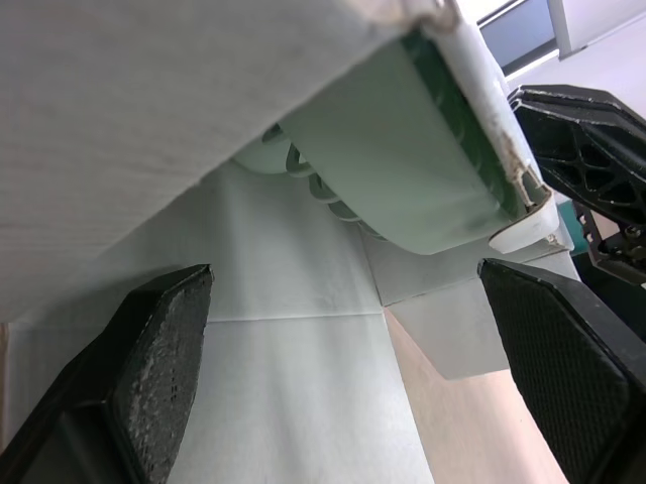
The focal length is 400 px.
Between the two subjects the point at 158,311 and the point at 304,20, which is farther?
the point at 158,311

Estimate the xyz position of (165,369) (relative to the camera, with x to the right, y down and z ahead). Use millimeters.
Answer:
(-28, 22, 68)

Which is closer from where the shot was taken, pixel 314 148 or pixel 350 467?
pixel 314 148

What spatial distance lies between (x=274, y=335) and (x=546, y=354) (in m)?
0.073

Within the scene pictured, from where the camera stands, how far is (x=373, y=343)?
16.7cm

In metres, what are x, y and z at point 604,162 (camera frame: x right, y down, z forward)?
(0.083, -0.024, 0.118)

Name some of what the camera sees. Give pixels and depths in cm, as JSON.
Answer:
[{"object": "pale green fan", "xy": [404, 171], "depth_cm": 6.7}]

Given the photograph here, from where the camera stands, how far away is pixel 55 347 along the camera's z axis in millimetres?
70

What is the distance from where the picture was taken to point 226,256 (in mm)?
112

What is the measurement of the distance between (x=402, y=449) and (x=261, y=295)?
0.290ft

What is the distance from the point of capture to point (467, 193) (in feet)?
0.224

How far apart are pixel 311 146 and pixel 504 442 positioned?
10.81 inches

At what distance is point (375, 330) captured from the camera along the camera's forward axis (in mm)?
173

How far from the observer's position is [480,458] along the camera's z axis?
0.222m

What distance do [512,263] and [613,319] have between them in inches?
1.12

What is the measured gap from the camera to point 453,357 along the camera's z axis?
19.4 centimetres

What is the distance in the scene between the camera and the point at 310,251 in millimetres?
149
